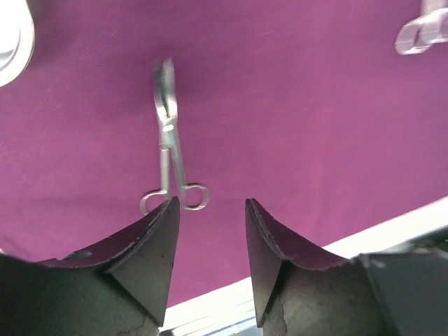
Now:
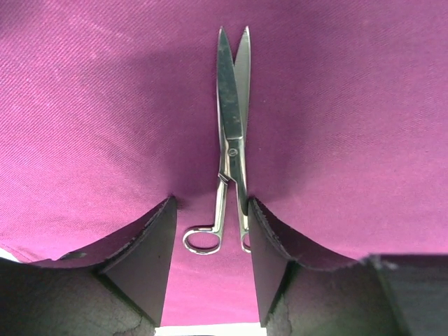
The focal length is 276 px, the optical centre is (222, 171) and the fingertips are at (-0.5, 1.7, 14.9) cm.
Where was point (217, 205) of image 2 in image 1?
[162, 170]
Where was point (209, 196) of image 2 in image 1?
[156, 163]
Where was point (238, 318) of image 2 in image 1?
[190, 292]
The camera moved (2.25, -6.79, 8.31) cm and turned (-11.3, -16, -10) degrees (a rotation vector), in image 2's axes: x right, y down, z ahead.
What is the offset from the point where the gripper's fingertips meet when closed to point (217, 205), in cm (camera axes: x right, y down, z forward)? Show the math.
In image 1: (162, 170)
Lens distortion: small
With the camera's turn undone = (162, 170) rotated by (11.3, 16, 10) degrees = (245, 112)
Parallax in y = 112 - 205 = -93 px
Pixels from centre = 112 - 171 = -59 px
Depth = (focal length * move down - pixels from centre * move ahead) / parallax = (276 * (-6.79) - (-59) * 8.31) / (-93) = (-1874.04 - (-490.29)) / (-93) = -1383.75 / (-93) = 14.9 cm
Right of the camera = (x - centre x) * depth / focal length = (217 - 222) * 14.9 / 276 = -0.3 cm
Down from the camera = (y - centre y) * depth / focal length = (205 - 171) * 14.9 / 276 = 1.8 cm
Offset = (right, down, depth) - fingertips = (-0.3, 1.8, 14.9) - (-0.5, 1.7, 14.9) = (0.2, 0.1, 0.0) cm
Would the fingertips close on that exact spot? yes
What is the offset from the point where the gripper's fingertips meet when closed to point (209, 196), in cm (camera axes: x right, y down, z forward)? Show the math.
In image 1: (156, 163)
Lens distortion: small
With the camera's turn undone = (156, 163) rotated by (11.3, 16, 10) degrees = (241, 104)
Parallax in y = 104 - 196 = -92 px
Pixels from centre = 104 - 171 = -67 px
Depth = (focal length * move down - pixels from centre * move ahead) / parallax = (276 * (-6.79) - (-67) * 8.31) / (-92) = (-1874.04 - (-556.77)) / (-92) = -1317.27 / (-92) = 14.3 cm
Right of the camera = (x - centre x) * depth / focal length = (209 - 222) * 14.3 / 276 = -0.7 cm
Down from the camera = (y - centre y) * depth / focal length = (196 - 171) * 14.3 / 276 = 1.3 cm
Offset = (right, down, depth) - fingertips = (-0.7, 1.3, 14.3) - (-0.5, 1.7, 14.9) = (-0.2, -0.4, -0.6) cm
Would the fingertips close on that exact spot? yes
